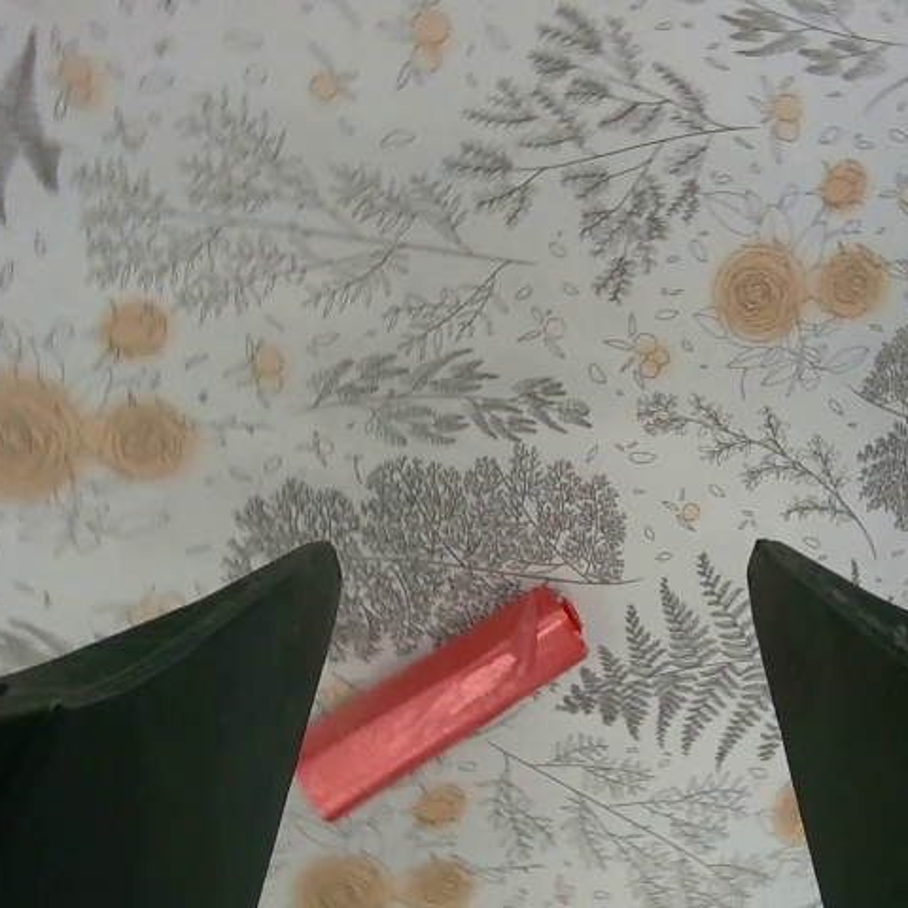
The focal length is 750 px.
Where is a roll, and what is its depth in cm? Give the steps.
Pixel: (441, 700)
Endpoints: (301, 785), (576, 610)
Size in pixels = √((576 − 301)² + (785 − 610)²) = 326 px
Actual size ≈ 12.1 cm
Distance = focal length × actual size ÷ size in pixels = 750 × 12.1 ÷ 326 = 27.8 cm
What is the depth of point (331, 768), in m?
0.275
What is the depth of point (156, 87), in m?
0.246
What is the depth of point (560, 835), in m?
0.325
